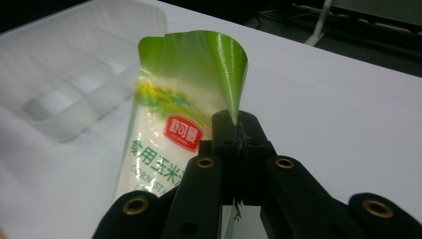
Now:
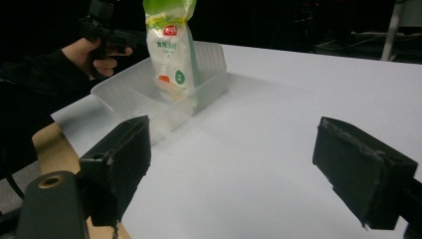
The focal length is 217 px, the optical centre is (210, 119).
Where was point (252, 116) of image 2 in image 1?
hidden
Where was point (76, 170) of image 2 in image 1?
out of view
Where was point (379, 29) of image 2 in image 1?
[314, 5]
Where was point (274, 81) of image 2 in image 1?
hidden
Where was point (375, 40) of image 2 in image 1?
[311, 15]
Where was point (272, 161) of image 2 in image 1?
hidden
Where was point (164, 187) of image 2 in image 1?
[87, 202]
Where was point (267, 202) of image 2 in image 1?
hidden
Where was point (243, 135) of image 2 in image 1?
hidden
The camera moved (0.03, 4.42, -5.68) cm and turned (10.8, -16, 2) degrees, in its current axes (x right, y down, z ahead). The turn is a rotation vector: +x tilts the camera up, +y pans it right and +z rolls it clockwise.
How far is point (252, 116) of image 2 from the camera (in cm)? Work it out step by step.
Match in image 1: hidden, so can't triangulate
Depth ~ 37.2 cm
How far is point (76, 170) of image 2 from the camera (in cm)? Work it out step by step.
Match in image 1: out of view, so can't triangulate
Depth ~ 37.5 cm
